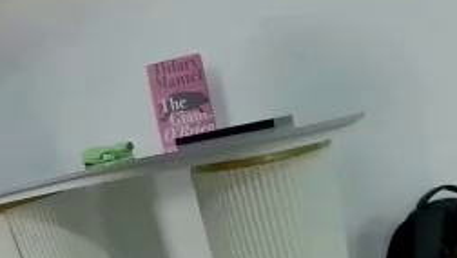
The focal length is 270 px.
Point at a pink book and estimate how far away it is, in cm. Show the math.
Pixel: (180, 93)
Edge pixels: (155, 108), (210, 96)
Size in pixels = sqrt((210 - 155)^2 + (108 - 96)^2) = 56 px
Actual size ≈ 16.1 cm
Depth = focal length * actual size / size in pixels = 270 * 16.1 / 56 = 77.6 cm
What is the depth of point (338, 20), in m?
0.740
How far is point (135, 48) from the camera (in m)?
0.886
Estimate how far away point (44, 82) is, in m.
1.004
